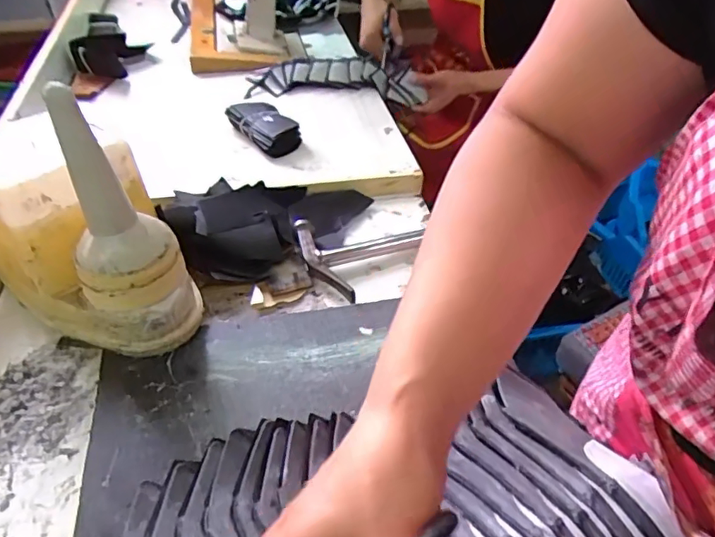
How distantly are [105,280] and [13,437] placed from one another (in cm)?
17.8

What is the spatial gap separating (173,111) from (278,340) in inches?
33.99

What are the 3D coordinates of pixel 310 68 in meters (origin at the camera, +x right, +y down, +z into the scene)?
(-0.099, -0.425, 1.145)

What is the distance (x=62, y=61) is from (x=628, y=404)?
1271 mm

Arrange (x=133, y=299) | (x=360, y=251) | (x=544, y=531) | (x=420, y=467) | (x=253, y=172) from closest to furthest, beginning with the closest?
(x=420, y=467), (x=544, y=531), (x=133, y=299), (x=360, y=251), (x=253, y=172)

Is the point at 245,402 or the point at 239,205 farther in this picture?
the point at 239,205

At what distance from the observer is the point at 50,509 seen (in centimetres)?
45.7

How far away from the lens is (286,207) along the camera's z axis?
2.503 feet

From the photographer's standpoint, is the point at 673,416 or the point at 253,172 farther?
the point at 253,172

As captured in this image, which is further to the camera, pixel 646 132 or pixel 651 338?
pixel 646 132

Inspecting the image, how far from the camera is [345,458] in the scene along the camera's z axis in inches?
9.27

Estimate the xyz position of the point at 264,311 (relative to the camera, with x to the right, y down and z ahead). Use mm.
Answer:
(-109, 50, 632)

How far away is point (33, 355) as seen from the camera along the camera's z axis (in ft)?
1.92

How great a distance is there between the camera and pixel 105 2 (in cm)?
195.5

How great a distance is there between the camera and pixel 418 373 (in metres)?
0.25

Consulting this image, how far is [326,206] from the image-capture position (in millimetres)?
785

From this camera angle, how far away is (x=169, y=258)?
0.51 metres

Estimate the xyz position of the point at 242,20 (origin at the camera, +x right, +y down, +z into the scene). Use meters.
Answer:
(-0.340, -0.731, 1.592)

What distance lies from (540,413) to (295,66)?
0.94m

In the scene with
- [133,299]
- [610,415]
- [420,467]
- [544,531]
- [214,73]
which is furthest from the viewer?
[214,73]

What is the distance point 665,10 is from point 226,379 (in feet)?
1.48

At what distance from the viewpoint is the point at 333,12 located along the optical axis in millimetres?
1673

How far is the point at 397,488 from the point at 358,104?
3.121 ft
